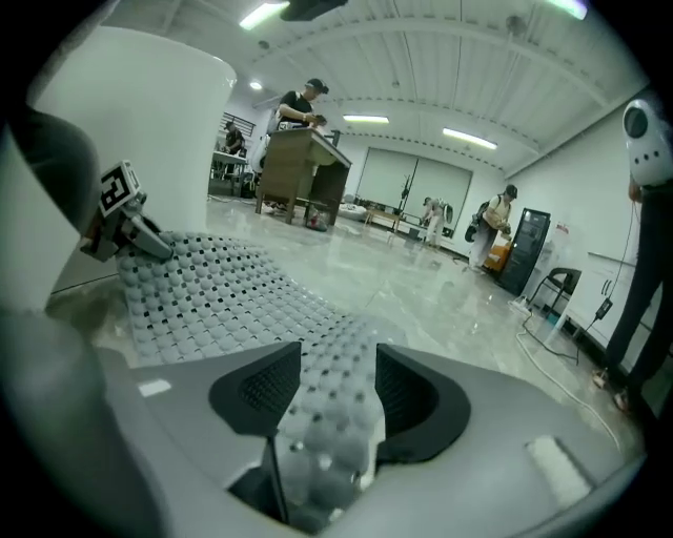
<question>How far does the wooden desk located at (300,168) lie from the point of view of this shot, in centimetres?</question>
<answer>99.0</answer>
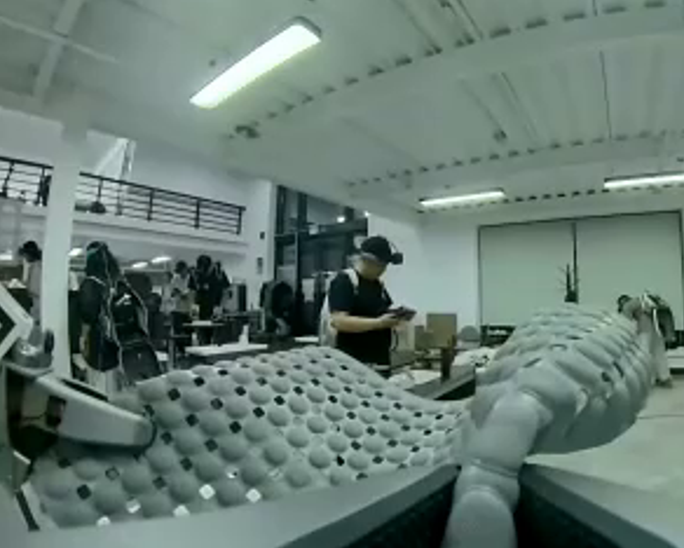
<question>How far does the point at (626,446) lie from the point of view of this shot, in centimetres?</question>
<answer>179.3</answer>
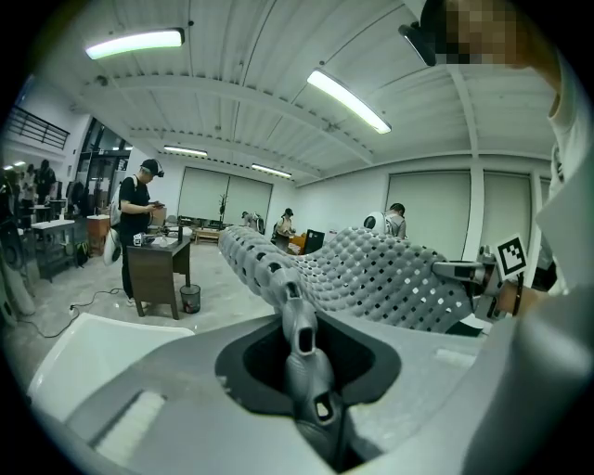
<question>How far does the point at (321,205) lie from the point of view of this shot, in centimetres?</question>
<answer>382.7</answer>
